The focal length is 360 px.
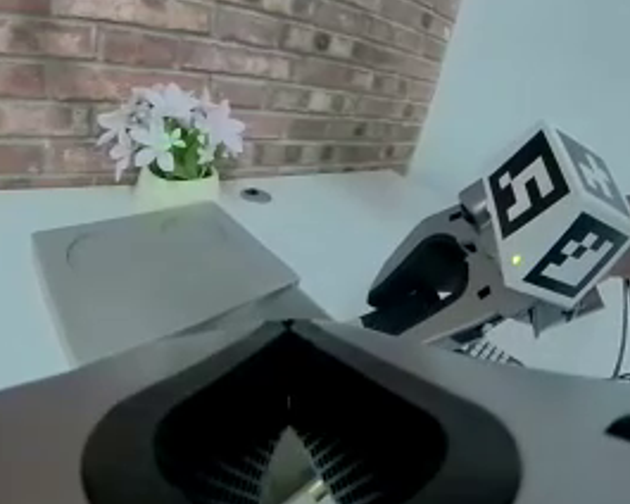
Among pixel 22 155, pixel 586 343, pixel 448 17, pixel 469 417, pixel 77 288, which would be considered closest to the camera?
pixel 469 417

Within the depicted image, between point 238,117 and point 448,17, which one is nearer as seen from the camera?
point 238,117

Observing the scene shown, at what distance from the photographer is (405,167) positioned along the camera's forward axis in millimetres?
1026

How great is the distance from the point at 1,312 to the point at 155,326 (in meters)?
0.169

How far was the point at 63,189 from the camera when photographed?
0.480m

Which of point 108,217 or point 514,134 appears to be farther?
point 514,134

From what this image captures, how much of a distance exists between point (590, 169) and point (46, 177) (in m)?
0.634

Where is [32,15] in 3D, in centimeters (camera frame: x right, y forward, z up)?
(-36.6, 31.0, 28.2)

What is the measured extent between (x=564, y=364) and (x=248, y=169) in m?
0.622

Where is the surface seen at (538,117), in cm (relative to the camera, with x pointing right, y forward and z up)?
(53.3, 73.9, 28.6)

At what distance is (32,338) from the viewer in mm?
287

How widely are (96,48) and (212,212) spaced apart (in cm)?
28.8

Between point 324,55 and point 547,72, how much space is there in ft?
1.744

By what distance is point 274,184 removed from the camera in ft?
2.310

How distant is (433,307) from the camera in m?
0.269

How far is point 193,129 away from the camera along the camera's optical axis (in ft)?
1.309

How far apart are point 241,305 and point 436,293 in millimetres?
178

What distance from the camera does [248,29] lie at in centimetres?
50.4

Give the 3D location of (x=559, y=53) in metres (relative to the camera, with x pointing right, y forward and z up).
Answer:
(0.573, 0.654, 0.412)

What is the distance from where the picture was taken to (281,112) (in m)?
0.650

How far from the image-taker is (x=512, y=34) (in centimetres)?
71.5

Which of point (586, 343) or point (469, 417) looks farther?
point (586, 343)

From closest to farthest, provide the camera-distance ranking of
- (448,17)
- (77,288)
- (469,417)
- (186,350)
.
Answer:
1. (469,417)
2. (186,350)
3. (77,288)
4. (448,17)
